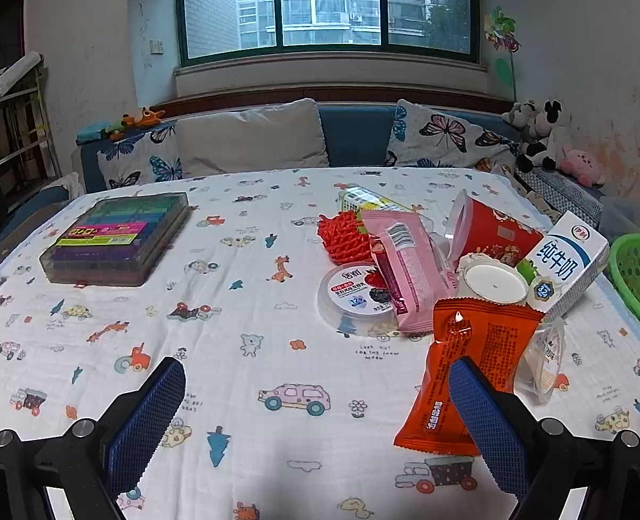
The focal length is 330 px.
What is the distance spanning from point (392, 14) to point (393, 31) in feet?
0.422

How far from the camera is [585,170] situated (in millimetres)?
961

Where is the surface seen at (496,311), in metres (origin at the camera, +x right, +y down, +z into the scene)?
(0.117, 0.033, 0.192)

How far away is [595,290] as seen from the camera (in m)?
0.314

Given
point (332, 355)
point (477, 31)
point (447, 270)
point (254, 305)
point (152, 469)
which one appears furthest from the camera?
point (477, 31)

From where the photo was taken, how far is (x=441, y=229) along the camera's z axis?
1.461ft

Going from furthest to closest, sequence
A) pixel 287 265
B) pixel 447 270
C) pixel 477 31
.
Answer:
pixel 477 31 > pixel 287 265 > pixel 447 270

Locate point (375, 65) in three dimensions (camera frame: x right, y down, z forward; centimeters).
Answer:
(34.6, -120.5, 174.7)

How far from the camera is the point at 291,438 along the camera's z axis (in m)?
0.203

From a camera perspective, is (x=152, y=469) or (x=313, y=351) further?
(x=313, y=351)

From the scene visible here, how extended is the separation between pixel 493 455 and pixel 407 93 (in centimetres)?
173.4

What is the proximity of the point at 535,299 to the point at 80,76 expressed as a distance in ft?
6.605

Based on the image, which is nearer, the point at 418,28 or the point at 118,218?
the point at 118,218

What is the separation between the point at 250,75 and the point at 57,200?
1326 millimetres

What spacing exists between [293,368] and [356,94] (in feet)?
5.112

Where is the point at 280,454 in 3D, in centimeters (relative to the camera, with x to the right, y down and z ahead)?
(-2.7, 13.1, 19.3)

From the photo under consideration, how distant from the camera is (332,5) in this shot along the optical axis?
1.658m

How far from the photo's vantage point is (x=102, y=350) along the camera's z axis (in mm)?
263

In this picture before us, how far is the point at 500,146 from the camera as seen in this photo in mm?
1215

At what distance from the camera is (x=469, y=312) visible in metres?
0.193

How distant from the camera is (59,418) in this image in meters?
0.191

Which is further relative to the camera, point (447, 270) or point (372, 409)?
point (447, 270)

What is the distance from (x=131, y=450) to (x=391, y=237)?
0.272 meters
